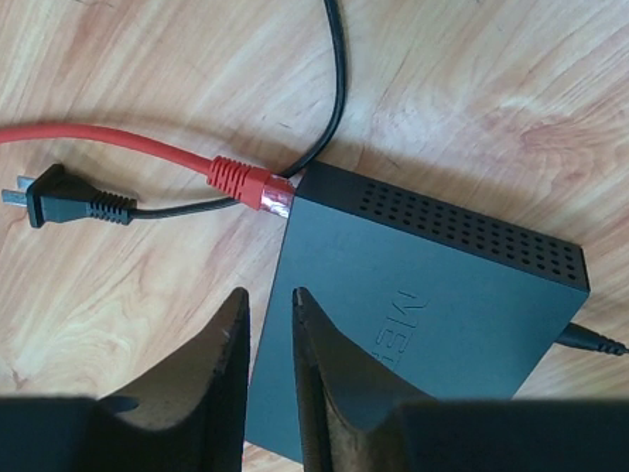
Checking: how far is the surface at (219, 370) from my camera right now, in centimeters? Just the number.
8.7

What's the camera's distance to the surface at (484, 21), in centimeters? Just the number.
16.0

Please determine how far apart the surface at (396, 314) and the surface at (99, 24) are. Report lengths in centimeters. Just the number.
15.0

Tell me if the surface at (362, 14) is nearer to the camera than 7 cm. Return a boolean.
false

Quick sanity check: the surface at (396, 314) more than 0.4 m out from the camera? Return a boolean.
false

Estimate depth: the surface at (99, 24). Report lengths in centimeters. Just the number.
19.0

